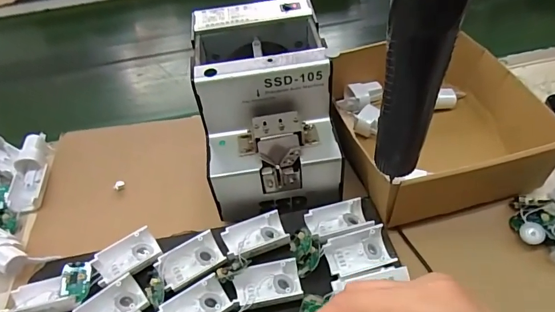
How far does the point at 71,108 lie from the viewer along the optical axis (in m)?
1.399

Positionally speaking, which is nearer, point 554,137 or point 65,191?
point 554,137

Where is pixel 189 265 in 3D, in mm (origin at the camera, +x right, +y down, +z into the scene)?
(-82, 103, 382)

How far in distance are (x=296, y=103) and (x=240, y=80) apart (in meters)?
0.067

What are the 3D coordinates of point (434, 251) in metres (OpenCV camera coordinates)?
(0.152, 0.092, 0.395)

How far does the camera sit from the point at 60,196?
0.474 metres

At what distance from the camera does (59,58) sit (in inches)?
42.52

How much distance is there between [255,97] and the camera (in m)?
0.375

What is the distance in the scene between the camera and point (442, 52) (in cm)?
23.3

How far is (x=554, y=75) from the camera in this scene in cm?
53.8

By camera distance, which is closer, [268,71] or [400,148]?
[400,148]

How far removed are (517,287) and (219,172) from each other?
28.1cm

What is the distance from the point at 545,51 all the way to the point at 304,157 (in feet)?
1.465

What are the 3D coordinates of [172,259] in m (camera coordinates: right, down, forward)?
(-0.096, 0.094, 0.371)

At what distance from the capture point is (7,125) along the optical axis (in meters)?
1.356

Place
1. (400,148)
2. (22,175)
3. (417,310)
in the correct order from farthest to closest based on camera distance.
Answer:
1. (22,175)
2. (400,148)
3. (417,310)

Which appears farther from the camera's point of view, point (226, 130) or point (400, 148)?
point (226, 130)

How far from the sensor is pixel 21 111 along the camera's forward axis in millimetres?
1347

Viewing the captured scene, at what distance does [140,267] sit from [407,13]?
303 millimetres

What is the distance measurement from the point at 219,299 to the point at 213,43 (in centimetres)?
25.3

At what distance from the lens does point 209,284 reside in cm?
35.6

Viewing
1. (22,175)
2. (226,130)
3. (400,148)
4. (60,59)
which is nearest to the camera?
(400,148)

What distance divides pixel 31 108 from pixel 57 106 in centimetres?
7.8
